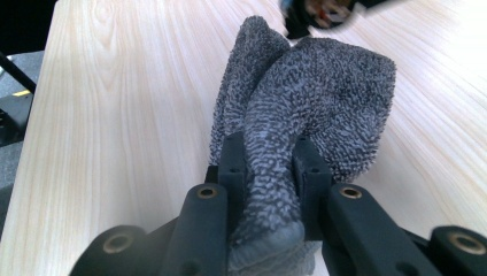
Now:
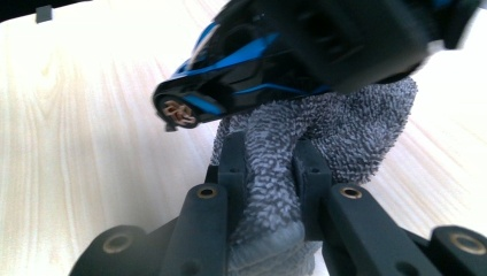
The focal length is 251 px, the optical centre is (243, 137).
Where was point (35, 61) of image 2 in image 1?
[97, 33]
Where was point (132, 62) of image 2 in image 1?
[194, 37]
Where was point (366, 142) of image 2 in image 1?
moved
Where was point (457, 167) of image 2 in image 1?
out of view
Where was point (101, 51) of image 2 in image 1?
[162, 25]
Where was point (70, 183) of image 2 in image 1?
[132, 158]
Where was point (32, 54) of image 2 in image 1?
[94, 26]
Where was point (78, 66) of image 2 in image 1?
[139, 39]
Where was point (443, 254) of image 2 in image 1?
on the gripper
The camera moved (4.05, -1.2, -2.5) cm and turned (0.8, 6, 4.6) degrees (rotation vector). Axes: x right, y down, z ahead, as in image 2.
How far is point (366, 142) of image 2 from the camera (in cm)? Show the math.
Match in image 1: it moved, so can't triangulate
Depth ≈ 9.3 cm
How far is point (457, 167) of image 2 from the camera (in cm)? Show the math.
Match in image 1: out of view, so can't triangulate
Depth ≈ 19.5 cm
